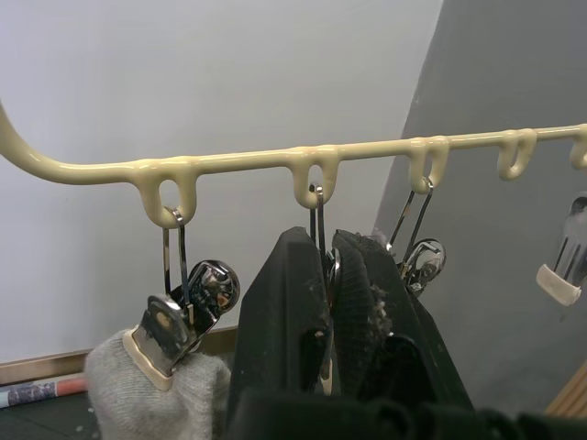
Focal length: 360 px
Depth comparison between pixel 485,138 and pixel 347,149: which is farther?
pixel 485,138
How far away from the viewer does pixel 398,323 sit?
2.5 inches
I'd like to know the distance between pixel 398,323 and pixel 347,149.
3.2 inches
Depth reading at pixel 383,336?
2.5 inches
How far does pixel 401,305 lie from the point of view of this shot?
2.7 inches
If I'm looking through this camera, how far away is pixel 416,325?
2.6 inches
